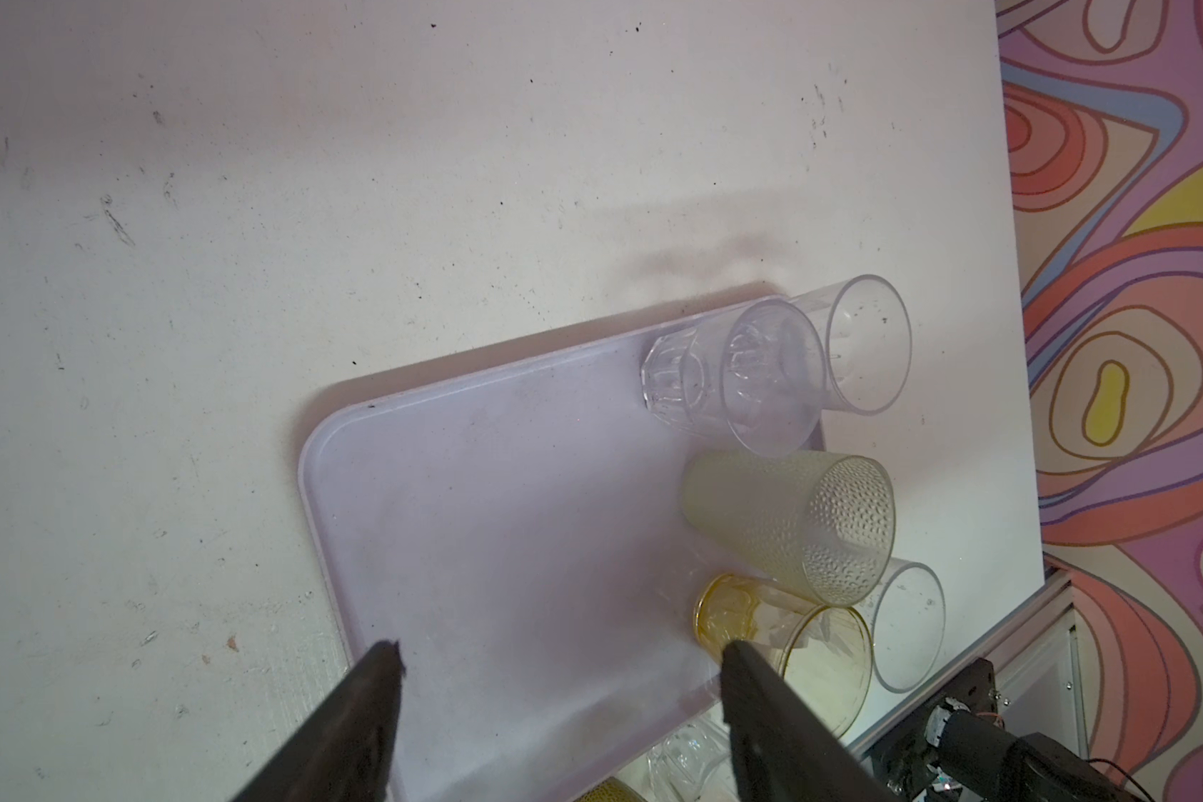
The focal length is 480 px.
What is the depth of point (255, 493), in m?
0.246
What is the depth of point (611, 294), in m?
0.330
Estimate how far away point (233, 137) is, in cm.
23.9
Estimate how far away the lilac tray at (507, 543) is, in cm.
30.7
